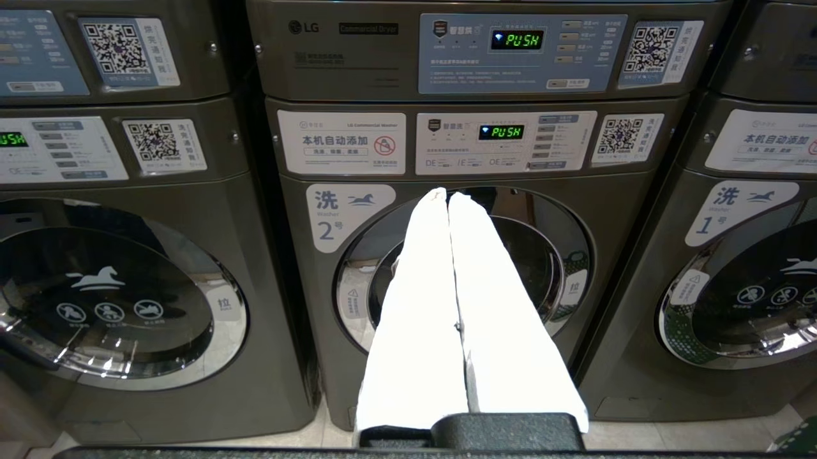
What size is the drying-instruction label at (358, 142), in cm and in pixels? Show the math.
Real size ≈ 18.9 cm
Endpoints: (282, 141), (405, 144)
Apparent size = sqrt((405 - 282)^2 + (144 - 141)^2) = 123 px
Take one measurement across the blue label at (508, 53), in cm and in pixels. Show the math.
Real size ≈ 27.7 cm
Endpoints: (419, 53), (615, 54)
Apparent size = sqrt((615 - 419)^2 + (54 - 53)^2) = 196 px
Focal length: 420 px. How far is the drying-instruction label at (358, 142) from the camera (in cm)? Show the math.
Distance = focal length * real size / apparent size = 420 * 18.9 / 123 = 64.5 cm
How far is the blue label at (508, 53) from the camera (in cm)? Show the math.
Distance = focal length * real size / apparent size = 420 * 27.7 / 196 = 59.4 cm
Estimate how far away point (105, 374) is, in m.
0.933
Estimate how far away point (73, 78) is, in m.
0.553
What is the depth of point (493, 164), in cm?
67.6
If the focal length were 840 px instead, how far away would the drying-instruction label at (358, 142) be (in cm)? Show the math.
Distance = focal length * real size / apparent size = 840 * 18.9 / 123 = 129.1 cm
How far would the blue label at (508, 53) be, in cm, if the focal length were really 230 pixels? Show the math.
Distance = focal length * real size / apparent size = 230 * 27.7 / 196 = 32.5 cm
